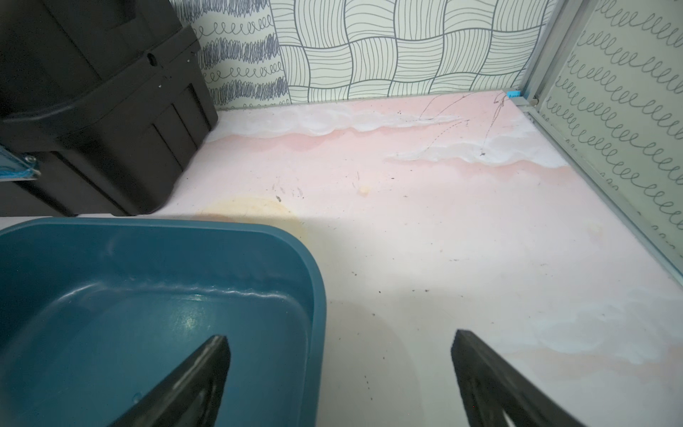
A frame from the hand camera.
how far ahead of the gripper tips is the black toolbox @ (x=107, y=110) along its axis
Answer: 13 cm
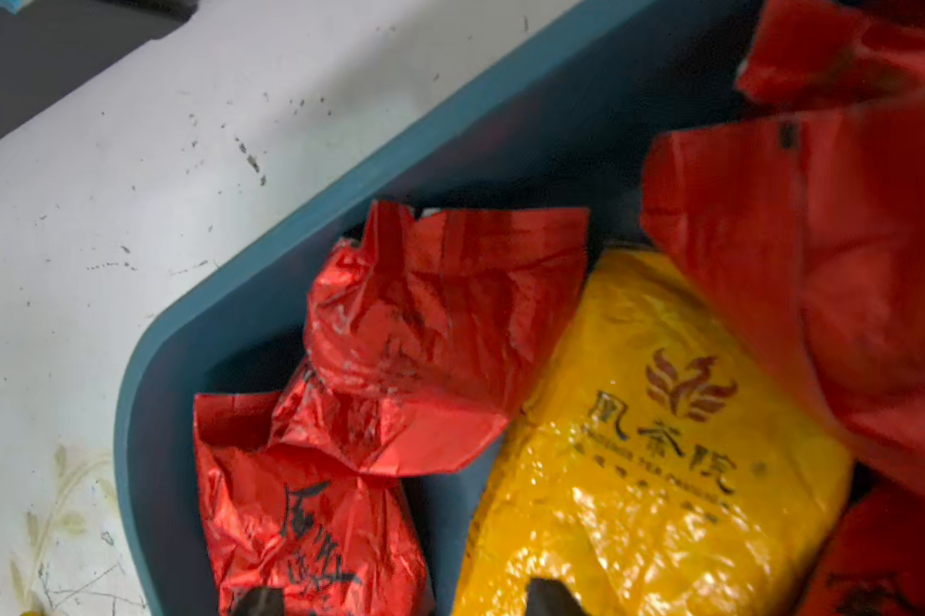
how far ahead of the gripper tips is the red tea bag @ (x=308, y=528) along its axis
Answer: 4 cm
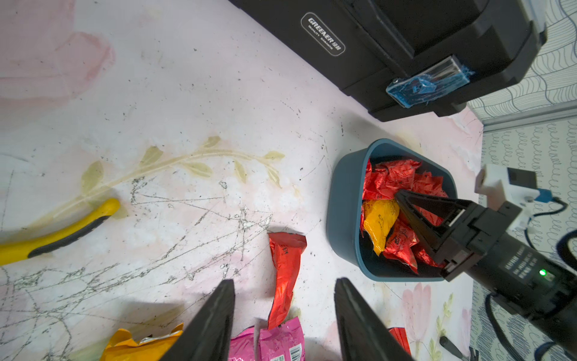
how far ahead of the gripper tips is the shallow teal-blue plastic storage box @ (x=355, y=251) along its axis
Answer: 10 cm
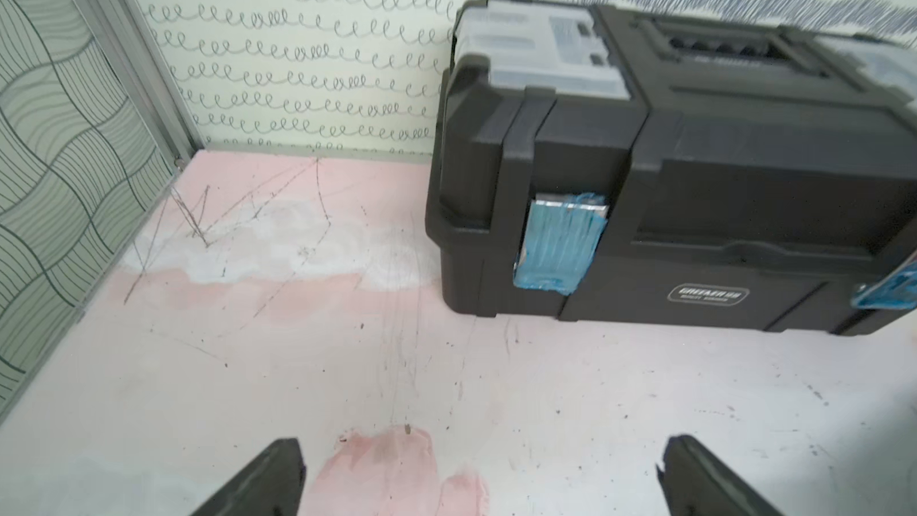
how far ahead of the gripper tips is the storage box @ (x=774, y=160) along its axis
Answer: 15 cm
